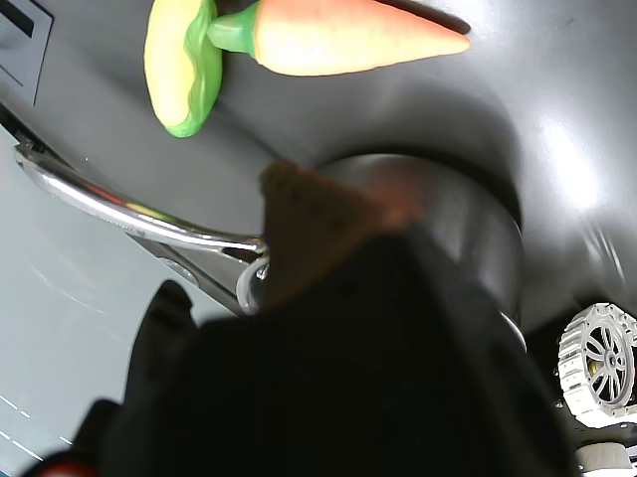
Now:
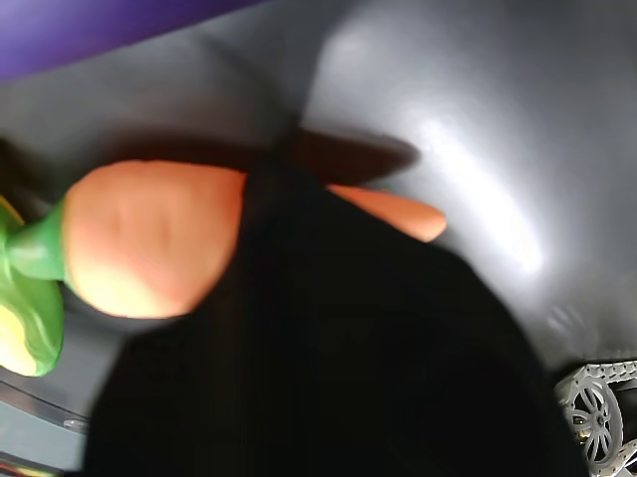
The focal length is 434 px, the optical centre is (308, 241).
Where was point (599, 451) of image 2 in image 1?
[605, 391]
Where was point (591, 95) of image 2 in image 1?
out of view
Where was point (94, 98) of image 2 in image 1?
out of view
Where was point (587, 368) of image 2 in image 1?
[611, 306]
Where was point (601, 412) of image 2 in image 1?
[616, 356]
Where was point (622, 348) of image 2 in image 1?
out of view
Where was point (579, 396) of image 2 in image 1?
[599, 329]
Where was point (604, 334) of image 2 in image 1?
[627, 263]
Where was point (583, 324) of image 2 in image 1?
[606, 233]
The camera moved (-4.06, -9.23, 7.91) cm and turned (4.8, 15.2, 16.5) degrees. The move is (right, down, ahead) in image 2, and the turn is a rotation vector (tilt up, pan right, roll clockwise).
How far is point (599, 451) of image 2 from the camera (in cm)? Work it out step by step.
Same point in image 1: (605, 391)
Lens distortion: too large to triangulate
Depth by eye ~ 25.2 cm
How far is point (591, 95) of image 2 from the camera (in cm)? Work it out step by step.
Same point in image 1: out of view, so can't triangulate
Depth by eye ~ 10.7 cm
